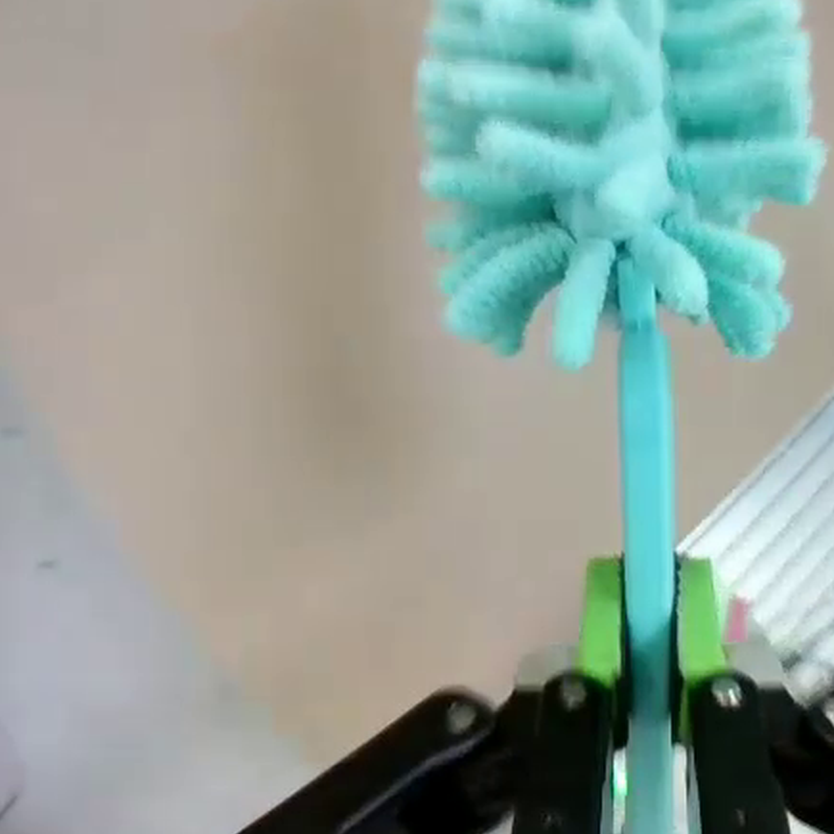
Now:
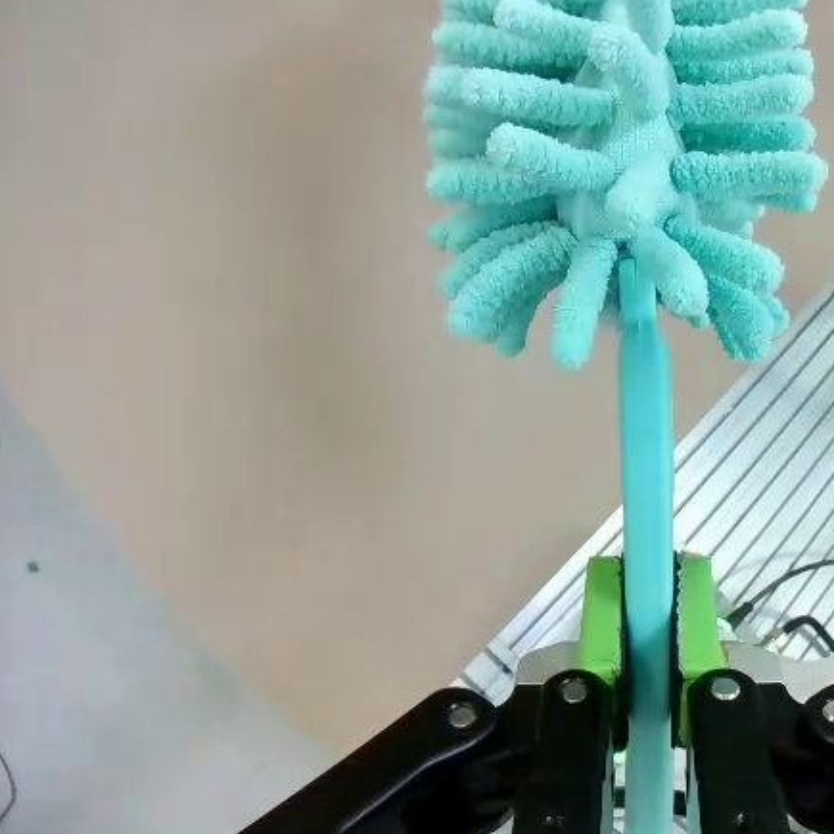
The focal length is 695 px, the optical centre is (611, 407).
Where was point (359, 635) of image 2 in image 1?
[391, 668]
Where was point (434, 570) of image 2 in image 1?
[474, 605]
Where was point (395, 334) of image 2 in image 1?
[446, 356]
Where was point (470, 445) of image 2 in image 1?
[519, 476]
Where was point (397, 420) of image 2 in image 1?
[444, 446]
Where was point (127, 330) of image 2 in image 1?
[164, 335]
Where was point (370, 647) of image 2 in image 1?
[403, 681]
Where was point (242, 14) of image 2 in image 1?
[299, 16]
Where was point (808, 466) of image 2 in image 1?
out of view
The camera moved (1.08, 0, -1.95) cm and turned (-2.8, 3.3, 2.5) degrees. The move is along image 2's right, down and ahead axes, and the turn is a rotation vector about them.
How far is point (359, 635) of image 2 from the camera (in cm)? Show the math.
In image 1: (391, 668)
Lens distortion: too large to triangulate
Estimated depth ≈ 37.7 cm
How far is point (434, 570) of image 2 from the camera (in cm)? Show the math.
In image 1: (474, 605)
Lens distortion: small
Corrected for the turn = (474, 605) rotated by (2.8, -3.3, -2.5) degrees = (442, 578)
Shift in x = 442 - 434 = 8 px, too small to triangulate
Estimated depth ≈ 40.1 cm
